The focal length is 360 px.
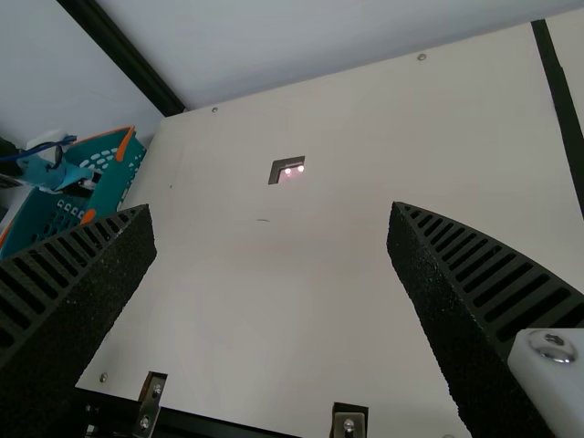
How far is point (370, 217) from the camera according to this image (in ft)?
1.601

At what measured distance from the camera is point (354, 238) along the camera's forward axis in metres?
0.484

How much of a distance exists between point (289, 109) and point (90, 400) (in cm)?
58.6

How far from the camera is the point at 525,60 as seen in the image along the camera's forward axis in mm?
511

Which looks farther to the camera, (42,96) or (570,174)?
(42,96)

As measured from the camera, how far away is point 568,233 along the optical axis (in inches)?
14.85

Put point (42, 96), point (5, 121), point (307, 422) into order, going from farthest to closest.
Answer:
point (5, 121) → point (42, 96) → point (307, 422)

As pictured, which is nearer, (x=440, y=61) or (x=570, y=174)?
(x=570, y=174)

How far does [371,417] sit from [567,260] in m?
0.258

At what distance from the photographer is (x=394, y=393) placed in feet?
1.215

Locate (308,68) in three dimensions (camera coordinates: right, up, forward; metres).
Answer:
(0.034, 0.309, 0.738)

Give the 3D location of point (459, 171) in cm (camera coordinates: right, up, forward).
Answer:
(21.9, 6.2, 46.7)

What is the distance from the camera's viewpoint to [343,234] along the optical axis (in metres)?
0.494

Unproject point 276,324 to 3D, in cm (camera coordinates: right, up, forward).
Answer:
(-2.2, -13.8, 46.8)

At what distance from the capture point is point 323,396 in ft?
1.308

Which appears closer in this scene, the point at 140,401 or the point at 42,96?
the point at 140,401

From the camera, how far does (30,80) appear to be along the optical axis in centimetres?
91.3

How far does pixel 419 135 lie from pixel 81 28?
72.4cm

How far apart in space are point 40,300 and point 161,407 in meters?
0.483

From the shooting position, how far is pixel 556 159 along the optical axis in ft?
1.381

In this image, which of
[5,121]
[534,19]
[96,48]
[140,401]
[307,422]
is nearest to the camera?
[307,422]

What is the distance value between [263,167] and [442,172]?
297 mm

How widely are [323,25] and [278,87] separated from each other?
6.86 inches
